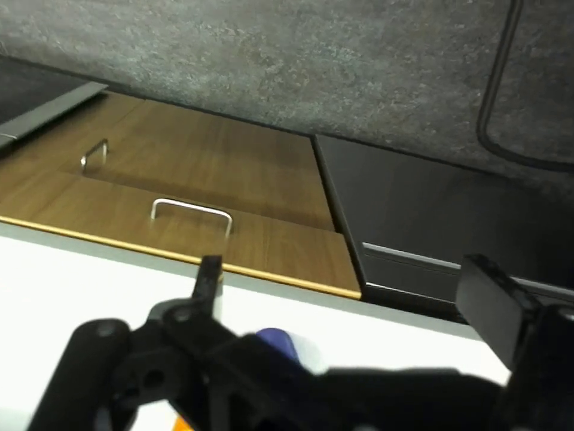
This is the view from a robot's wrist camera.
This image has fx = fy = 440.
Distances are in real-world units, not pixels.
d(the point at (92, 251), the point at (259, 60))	83.0 centimetres.
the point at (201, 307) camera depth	12.2 centimetres.
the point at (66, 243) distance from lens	47.8 centimetres.
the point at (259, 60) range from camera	115.9 centimetres.
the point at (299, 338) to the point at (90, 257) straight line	25.7 centimetres.
